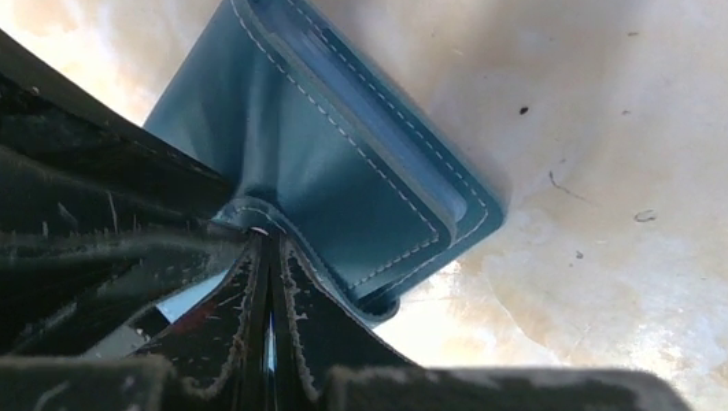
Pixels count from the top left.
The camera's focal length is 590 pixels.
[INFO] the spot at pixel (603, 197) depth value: 12.6 cm
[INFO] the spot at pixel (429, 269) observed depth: 14.5 cm
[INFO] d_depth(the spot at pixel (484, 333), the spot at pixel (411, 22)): 3.2 cm
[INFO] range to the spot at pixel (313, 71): 12.7 cm
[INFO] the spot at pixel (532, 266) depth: 14.1 cm
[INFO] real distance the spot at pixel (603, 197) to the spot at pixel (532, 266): 2.4 cm
